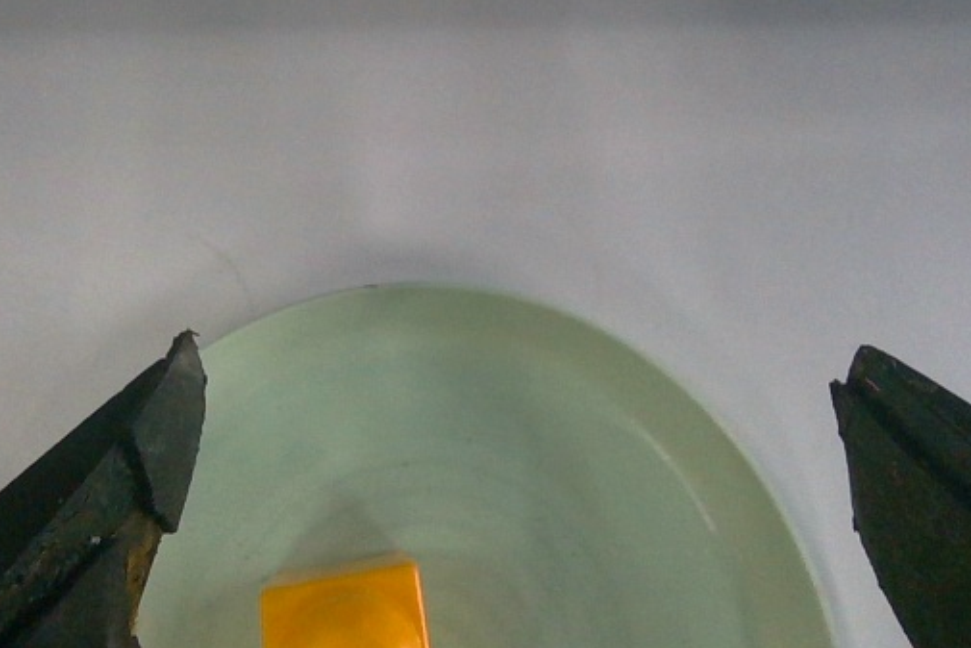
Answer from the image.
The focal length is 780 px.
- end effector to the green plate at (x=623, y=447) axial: 63 mm
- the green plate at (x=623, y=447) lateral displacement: 36 mm to the right
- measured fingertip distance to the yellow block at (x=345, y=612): 64 mm
